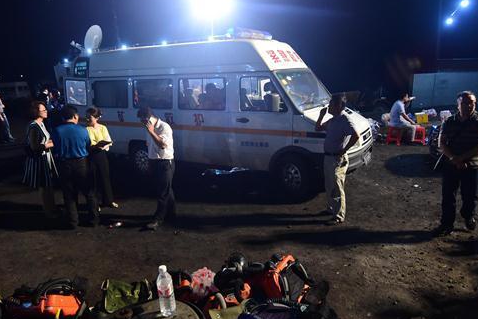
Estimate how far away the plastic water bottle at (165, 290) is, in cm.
215.4
